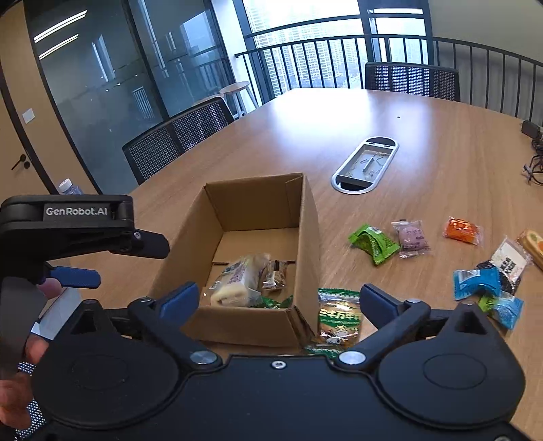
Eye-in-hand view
If I'm looking through this camera, how far away is the spot at column 480, row 253?
A: 28.3cm
B: 45.0cm
A
The spot at column 456, row 323 and the spot at column 380, row 286: which of them is farther from the lens?
A: the spot at column 456, row 323
B: the spot at column 380, row 286
B
What's the camera's distance to the spot at column 163, row 340?
A: 1.6cm
B: 4.0cm
C: 2.5cm
D: 6.2cm
D
The spot at column 458, row 251 vs the spot at column 186, row 52, which is nearer the lens?
A: the spot at column 458, row 251
B: the spot at column 186, row 52
A
how far is it the spot at column 456, row 323 to the spot at column 237, row 319
A: 9.1cm
B: 19.2cm
C: 13.2cm
D: 6.3cm
B
Is the spot at column 237, row 319 less than 40cm away from where the picture was taken?
A: No
B: Yes
B
Tell me the distance between the spot at column 480, row 253 and the spot at column 380, row 286.
A: 9.0cm
B: 4.7cm
C: 2.5cm
D: 17.1cm
D
Between the spot at column 186, row 52 and the spot at column 163, row 340, how far is it?
A: 253.4cm
B: 504.5cm
A
